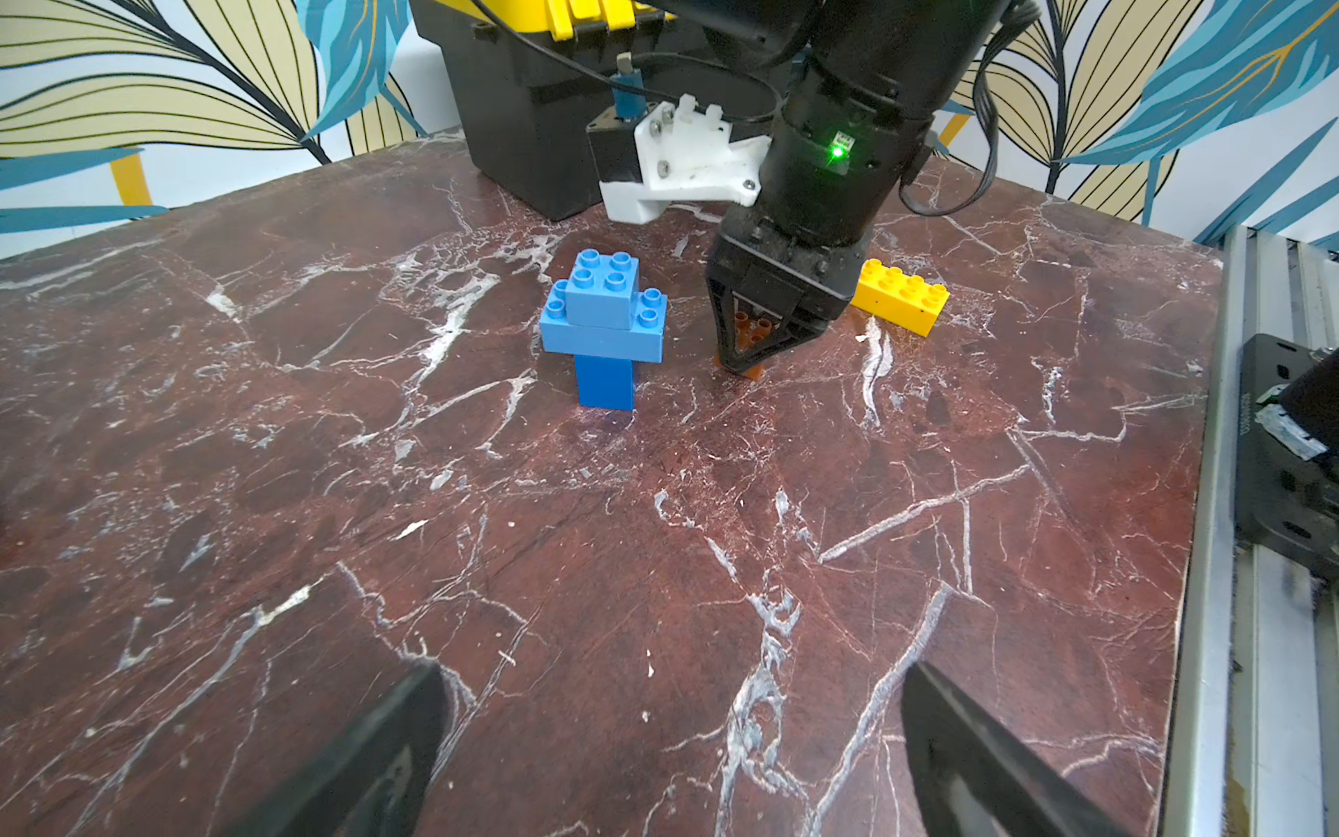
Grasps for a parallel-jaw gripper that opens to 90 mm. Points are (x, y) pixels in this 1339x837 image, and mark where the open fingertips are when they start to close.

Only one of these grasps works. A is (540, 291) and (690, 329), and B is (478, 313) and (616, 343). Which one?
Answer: A

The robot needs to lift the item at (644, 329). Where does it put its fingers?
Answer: [[536, 312], [676, 337]]

